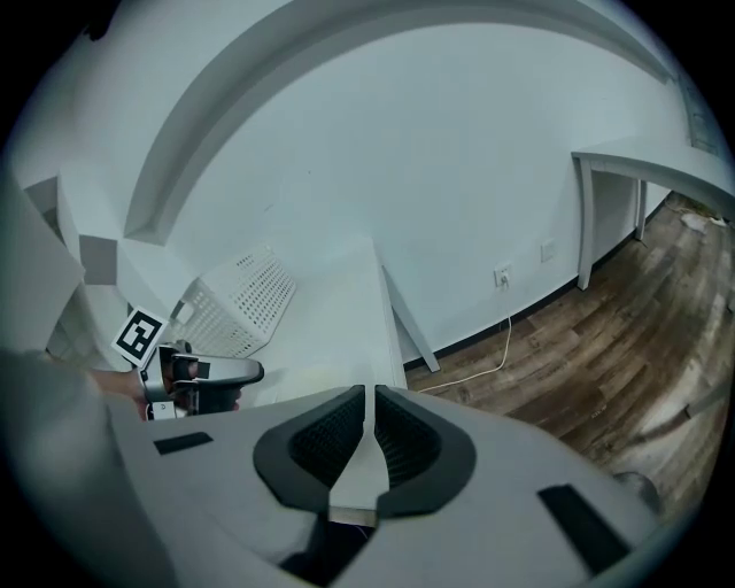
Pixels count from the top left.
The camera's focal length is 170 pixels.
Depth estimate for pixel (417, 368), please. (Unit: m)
0.908 meters

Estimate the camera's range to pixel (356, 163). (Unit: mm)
428 millimeters

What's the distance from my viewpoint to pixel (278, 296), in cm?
48.4 centimeters

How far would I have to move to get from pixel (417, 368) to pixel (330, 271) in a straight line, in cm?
72.0 centimeters

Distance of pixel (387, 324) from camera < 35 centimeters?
Yes

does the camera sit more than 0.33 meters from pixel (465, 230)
Yes

